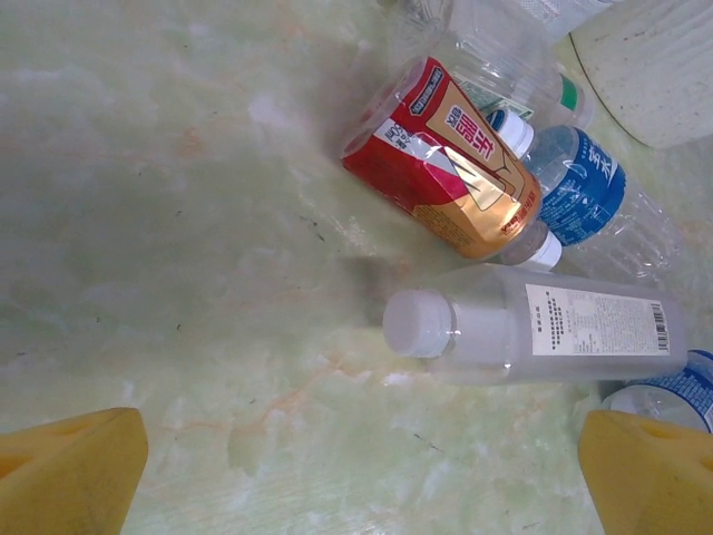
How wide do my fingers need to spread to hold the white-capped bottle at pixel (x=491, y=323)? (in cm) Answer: roughly 5.2 centimeters
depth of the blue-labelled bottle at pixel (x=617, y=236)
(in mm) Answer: roughly 270 millimeters
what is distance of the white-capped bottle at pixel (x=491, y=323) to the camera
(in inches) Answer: roughly 7.6 inches
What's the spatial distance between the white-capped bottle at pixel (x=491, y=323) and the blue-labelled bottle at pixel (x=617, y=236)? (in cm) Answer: roughly 13.6 centimeters
